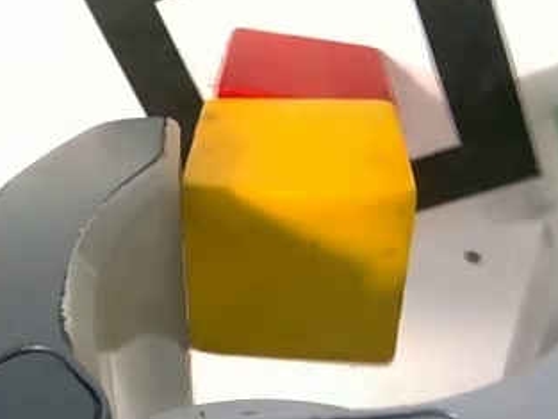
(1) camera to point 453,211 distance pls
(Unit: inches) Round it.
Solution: 8 inches from the camera.
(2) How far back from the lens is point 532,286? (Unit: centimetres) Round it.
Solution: It's roughly 23 centimetres from the lens.
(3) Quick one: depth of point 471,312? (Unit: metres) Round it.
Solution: 0.24 metres or so.
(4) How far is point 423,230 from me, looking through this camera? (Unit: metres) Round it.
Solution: That's 0.22 metres.
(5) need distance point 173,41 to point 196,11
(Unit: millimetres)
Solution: Around 11 millimetres, point to point.
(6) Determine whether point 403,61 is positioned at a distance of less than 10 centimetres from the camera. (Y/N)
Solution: N.
